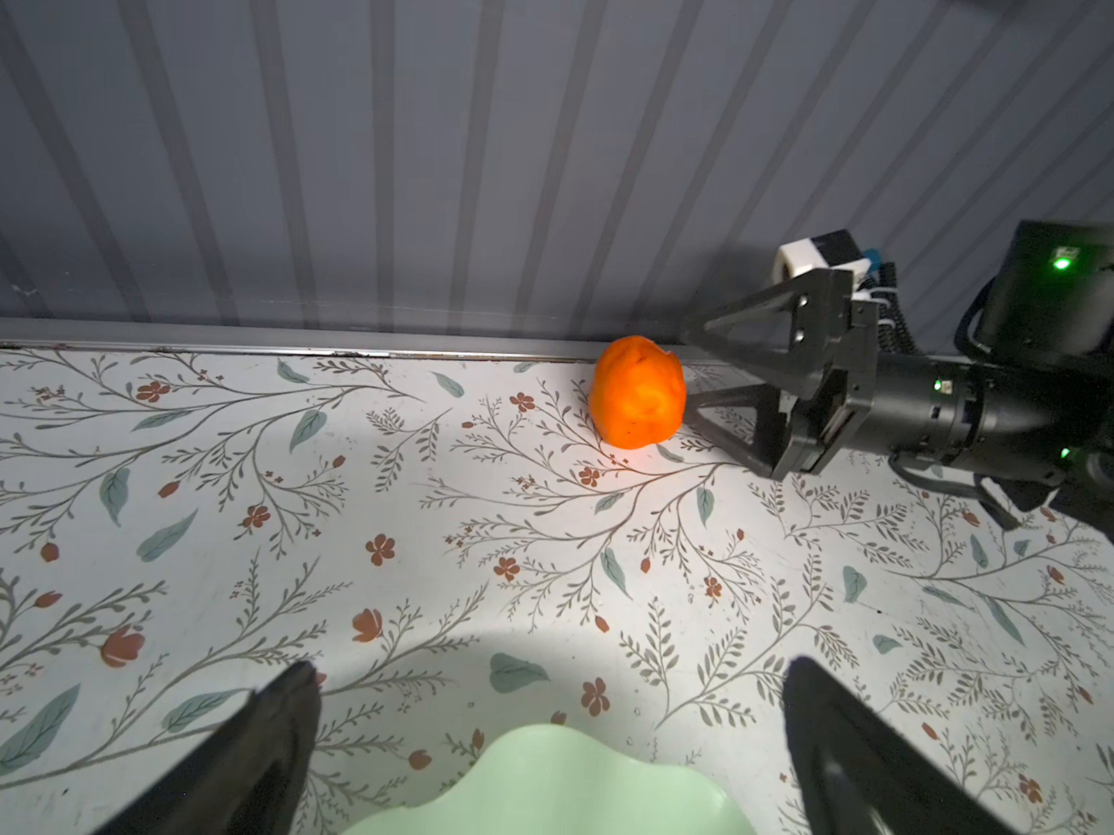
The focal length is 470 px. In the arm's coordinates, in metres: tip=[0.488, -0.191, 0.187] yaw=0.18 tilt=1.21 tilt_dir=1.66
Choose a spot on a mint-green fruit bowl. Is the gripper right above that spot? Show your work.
Mint-green fruit bowl: at (546, 781)
Going straight down, the gripper lands at: (477, 770)
Gap right in the image: about 0.028 m
Gap up in the image: about -0.002 m
Image right, in the arm's axes = (cos(yaw), sin(yaw)) = (cos(0.18), sin(0.18)) = (0.984, 0.179)
Image up, in the arm's axes = (-sin(yaw), cos(yaw)) = (-0.179, 0.984)
Move = gap right * image right + gap up * image up = 0.028 * (0.984, 0.179) + (-0.002) * (-0.179, 0.984) = (0.028, 0.003) m
Target = tip + move = (0.488, -0.191) + (0.028, 0.003) = (0.516, -0.188) m
Distance to move = sqrt(0.028^2 + 0.003^2) = 0.028 m
Lined up (within 0.02 m)? 0.028 >= 0.02, so no
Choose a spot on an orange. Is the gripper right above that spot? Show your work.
Orange: at (640, 392)
Going straight down, the gripper lands at: (477, 770)
Gap right in the image: about 0.089 m
Gap up in the image: about 0.193 m
Image right, in the arm's axes = (cos(yaw), sin(yaw)) = (cos(0.18), sin(0.18)) = (0.984, 0.179)
Image up, in the arm's axes = (-sin(yaw), cos(yaw)) = (-0.179, 0.984)
Move = gap right * image right + gap up * image up = 0.089 * (0.984, 0.179) + 0.193 * (-0.179, 0.984) = (0.053, 0.206) m
Target = tip + move = (0.488, -0.191) + (0.053, 0.206) = (0.541, 0.015) m
Distance to move = sqrt(0.053^2 + 0.206^2) = 0.213 m
Lined up (within 0.02 m)? 0.213 >= 0.02, so no
